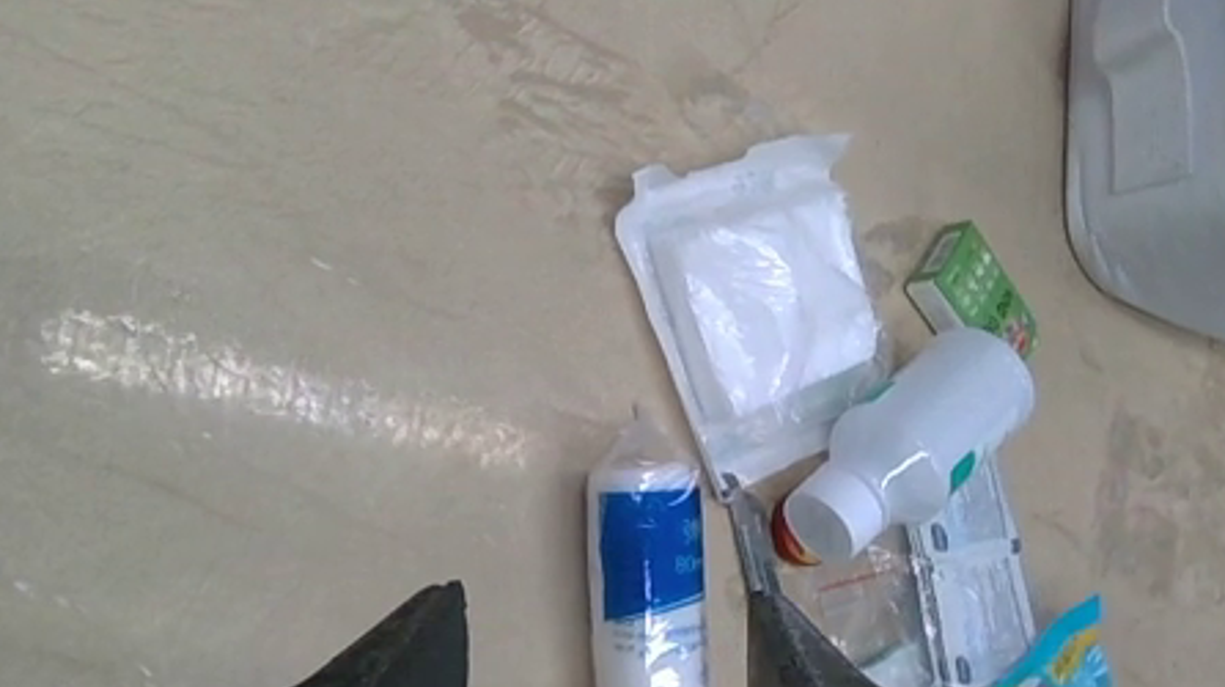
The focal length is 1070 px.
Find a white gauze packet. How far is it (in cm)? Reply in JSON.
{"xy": [740, 248], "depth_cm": 33.2}
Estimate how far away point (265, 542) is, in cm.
26.6
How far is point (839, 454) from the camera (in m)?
0.356
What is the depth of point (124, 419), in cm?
24.9
